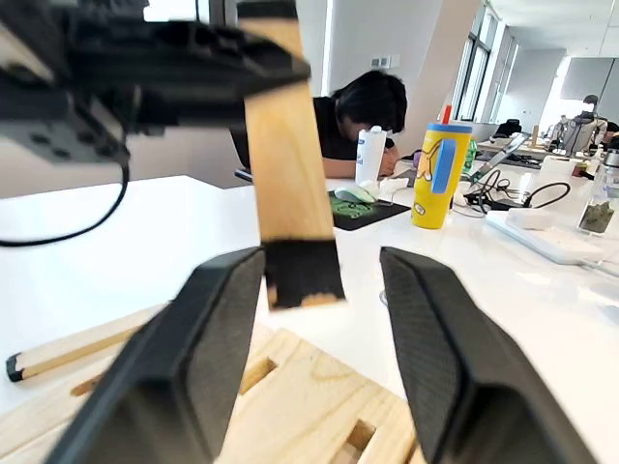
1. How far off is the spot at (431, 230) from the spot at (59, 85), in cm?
61.2 cm
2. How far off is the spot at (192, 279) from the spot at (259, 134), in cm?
7.3 cm
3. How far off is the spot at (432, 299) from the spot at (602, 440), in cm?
26.9 cm
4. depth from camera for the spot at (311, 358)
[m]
0.235 m
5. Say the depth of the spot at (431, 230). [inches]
24.1 in
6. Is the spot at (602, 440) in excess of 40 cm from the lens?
no
